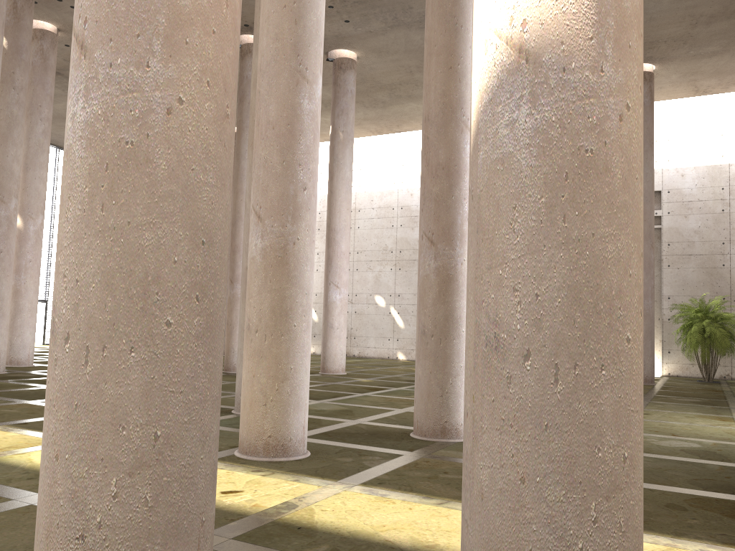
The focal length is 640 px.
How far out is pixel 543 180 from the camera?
8.81 ft

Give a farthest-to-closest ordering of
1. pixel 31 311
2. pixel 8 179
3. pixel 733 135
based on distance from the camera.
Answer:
pixel 733 135 → pixel 31 311 → pixel 8 179

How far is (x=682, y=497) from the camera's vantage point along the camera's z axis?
6119 mm

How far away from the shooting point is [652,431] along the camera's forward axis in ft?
33.8

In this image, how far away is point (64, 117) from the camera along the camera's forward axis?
2881cm

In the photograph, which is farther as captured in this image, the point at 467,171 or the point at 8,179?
the point at 8,179

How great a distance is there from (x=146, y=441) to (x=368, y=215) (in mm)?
29058

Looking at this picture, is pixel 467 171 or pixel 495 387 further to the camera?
pixel 467 171

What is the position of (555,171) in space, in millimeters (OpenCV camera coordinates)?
(789, -436, 2674)

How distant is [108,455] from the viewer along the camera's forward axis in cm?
268

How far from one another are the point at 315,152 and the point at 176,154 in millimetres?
4907

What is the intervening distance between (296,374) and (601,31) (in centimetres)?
539

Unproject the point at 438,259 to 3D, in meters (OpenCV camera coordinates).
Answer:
(1.01, -0.23, 8.96)

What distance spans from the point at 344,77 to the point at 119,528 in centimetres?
1962

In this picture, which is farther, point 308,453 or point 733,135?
point 733,135

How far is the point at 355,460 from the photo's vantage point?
7.26 meters

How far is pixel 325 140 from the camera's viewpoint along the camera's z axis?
31.0 m

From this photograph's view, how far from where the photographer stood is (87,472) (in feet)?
8.79

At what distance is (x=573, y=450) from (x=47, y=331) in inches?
1390

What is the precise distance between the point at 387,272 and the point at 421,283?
21662mm

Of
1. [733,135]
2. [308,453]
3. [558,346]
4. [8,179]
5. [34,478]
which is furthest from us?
[733,135]

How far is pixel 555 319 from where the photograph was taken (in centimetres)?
262

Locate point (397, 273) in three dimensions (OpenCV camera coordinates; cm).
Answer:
(143, -9, 3053)
